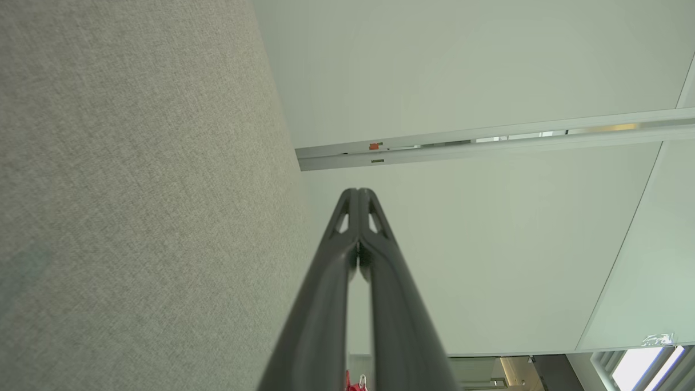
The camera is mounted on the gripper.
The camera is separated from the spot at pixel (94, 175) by 13.7 centimeters.
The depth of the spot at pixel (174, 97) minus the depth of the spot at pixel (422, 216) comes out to -68.0 centimeters.
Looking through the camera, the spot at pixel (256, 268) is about 28.2 centimeters away.
